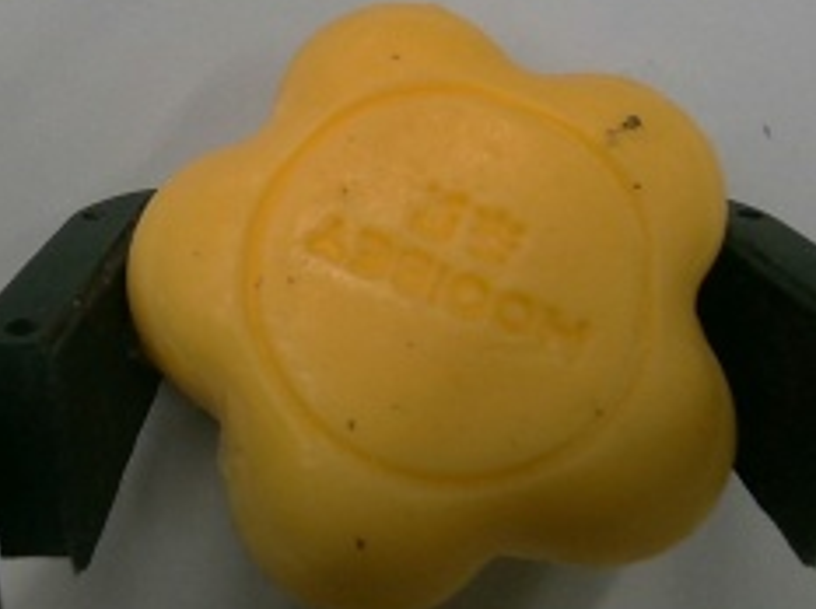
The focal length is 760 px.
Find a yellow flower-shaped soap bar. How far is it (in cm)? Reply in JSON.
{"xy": [418, 267], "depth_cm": 6.6}
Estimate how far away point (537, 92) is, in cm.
7.2
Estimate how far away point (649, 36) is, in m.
0.119
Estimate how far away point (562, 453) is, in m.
0.063
